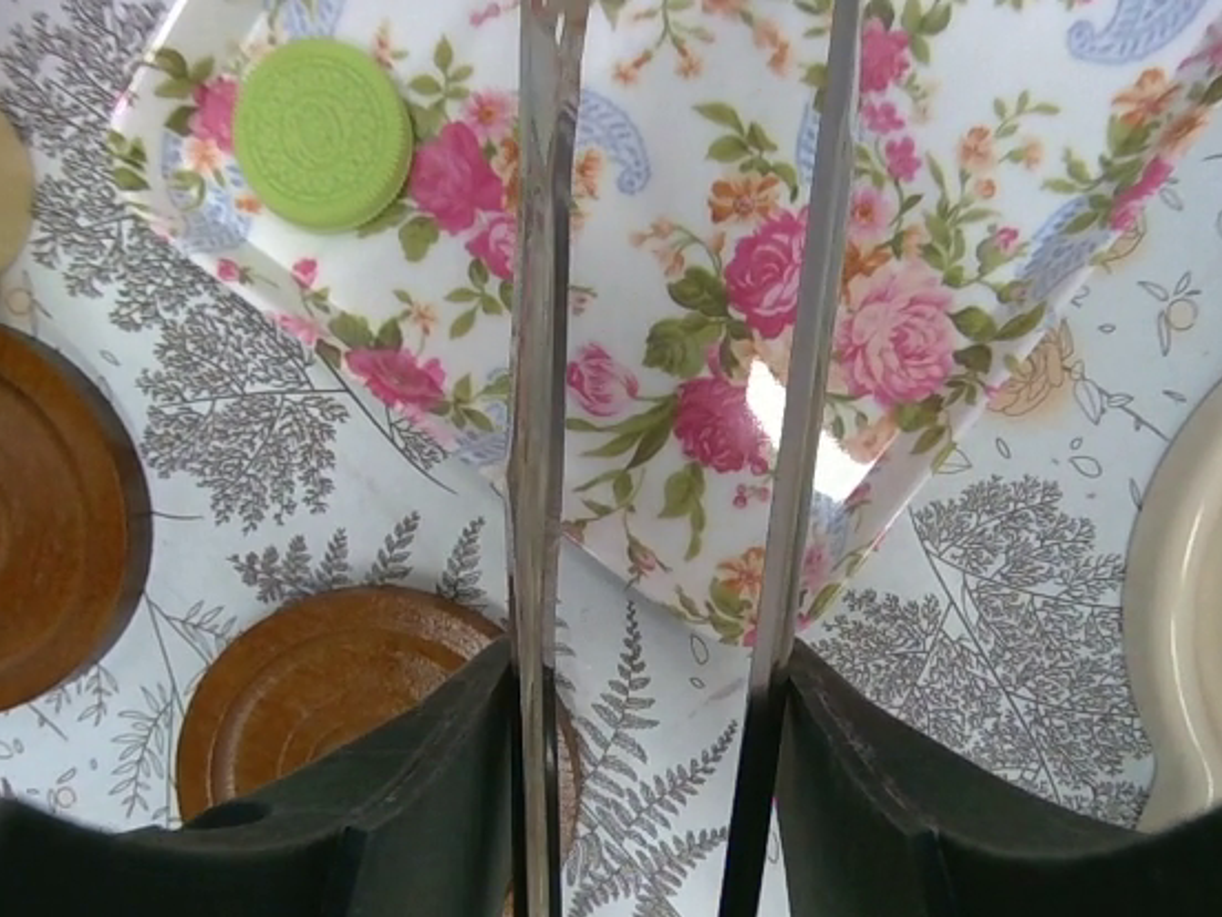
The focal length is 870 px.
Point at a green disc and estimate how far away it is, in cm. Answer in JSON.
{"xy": [324, 134], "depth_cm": 21.2}
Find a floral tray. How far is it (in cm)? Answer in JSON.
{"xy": [1026, 122], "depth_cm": 21.1}
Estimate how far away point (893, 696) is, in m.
0.235
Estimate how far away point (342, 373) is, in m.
0.230
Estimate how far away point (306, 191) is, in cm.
21.4
